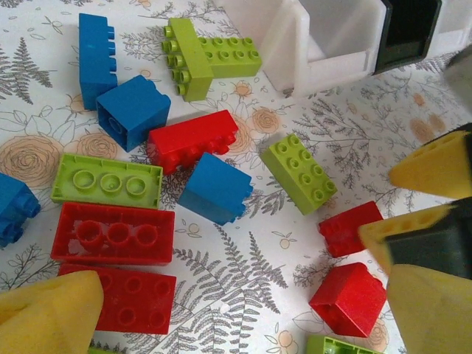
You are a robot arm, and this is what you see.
Does nudging the green brick near <300, 176> on its left side, as the camera sees it, move it farther or closer, relative to the blue brick near <133, 108>?
Answer: farther
An arm moving in from the image's left side grabs the first object it reaches horizontally. Which is it, the green brick near <300, 176> or the red lego near <94, 234>?
Answer: the red lego
Would panning the wrist camera slightly left bring the red lego near <94, 234> nearer the image centre?
Answer: yes
For the blue brick near <133, 108> to be kept by the crop, which half of the frame should be trimmed off, left or right?
Answer: right
